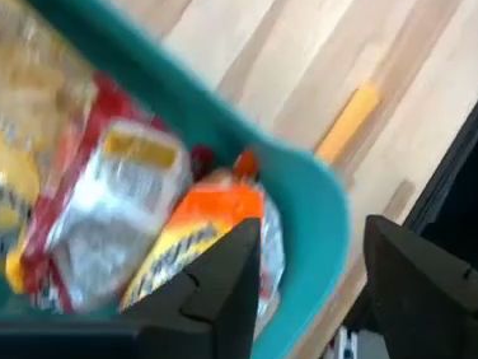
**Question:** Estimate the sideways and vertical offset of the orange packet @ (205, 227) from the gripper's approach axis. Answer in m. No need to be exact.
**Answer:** 0.05 to the left, 0.05 down

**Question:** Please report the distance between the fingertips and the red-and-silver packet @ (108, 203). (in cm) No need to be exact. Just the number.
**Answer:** 11

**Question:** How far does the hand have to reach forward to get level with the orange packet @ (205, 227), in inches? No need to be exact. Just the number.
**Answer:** 3

